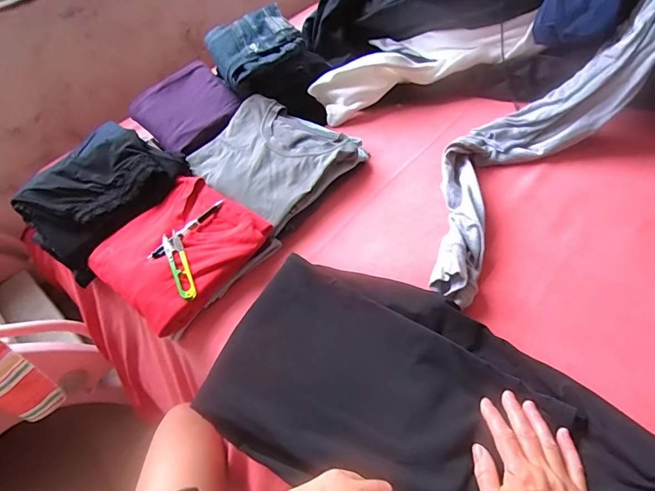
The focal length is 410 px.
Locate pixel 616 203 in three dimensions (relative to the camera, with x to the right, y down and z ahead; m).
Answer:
(0.446, -0.064, 0.631)

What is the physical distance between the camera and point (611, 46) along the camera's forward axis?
652mm

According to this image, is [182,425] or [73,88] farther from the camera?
[73,88]

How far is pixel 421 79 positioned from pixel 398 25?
0.141 meters

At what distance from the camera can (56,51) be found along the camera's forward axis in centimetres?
96.7

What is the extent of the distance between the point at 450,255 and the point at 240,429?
33.7 cm

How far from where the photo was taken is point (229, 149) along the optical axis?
30.16 inches

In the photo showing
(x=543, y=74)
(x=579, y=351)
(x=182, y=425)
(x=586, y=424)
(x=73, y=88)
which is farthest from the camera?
(x=73, y=88)

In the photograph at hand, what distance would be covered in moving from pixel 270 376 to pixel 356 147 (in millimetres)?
430

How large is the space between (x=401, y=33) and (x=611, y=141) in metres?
0.466

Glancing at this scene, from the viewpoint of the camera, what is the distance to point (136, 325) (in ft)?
2.394

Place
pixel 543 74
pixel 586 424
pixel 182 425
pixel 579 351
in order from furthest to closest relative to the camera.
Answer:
pixel 543 74 → pixel 182 425 → pixel 579 351 → pixel 586 424

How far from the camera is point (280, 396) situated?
47.8 centimetres

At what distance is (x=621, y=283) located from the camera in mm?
548

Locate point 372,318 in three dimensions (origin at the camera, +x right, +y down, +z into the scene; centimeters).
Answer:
(5.7, 9.3, 51.6)

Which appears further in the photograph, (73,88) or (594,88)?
(73,88)

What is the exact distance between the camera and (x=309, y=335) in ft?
1.704

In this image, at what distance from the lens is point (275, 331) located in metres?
0.533

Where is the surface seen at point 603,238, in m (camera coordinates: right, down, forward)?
(0.403, -0.010, 0.596)

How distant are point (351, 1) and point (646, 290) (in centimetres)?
82.5

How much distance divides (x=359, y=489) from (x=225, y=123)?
67.8 cm

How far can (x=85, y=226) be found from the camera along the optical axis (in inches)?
26.13
